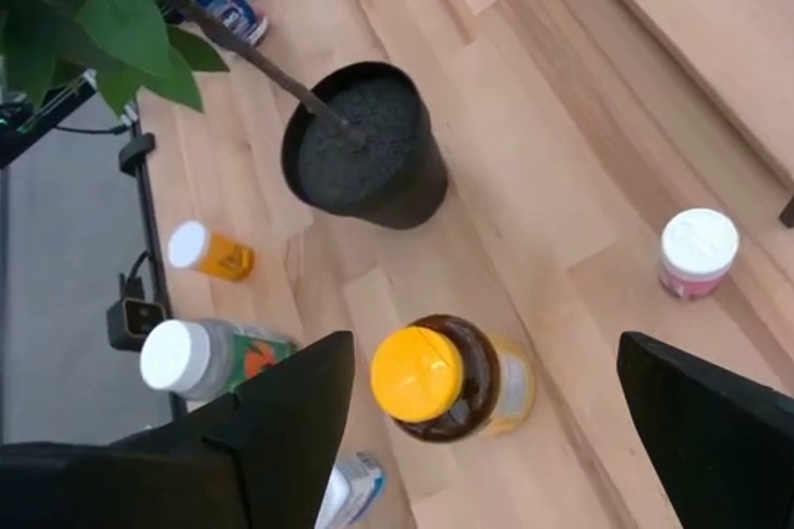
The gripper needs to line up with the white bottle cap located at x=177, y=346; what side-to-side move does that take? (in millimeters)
left 202 millimeters
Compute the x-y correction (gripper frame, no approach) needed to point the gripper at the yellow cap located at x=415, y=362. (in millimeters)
left 27 millimeters, down 74 millimeters
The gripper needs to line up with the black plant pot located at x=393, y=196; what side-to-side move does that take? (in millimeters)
left 50 millimeters
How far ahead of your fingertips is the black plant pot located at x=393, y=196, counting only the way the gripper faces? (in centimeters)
24.4 centimeters
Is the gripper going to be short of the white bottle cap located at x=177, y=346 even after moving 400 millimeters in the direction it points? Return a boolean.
false
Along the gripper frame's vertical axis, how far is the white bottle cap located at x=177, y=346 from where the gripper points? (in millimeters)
down 116 millimeters
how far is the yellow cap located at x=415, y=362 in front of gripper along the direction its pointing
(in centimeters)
11.2 centimeters
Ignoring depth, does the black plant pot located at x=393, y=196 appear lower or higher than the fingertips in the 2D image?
higher
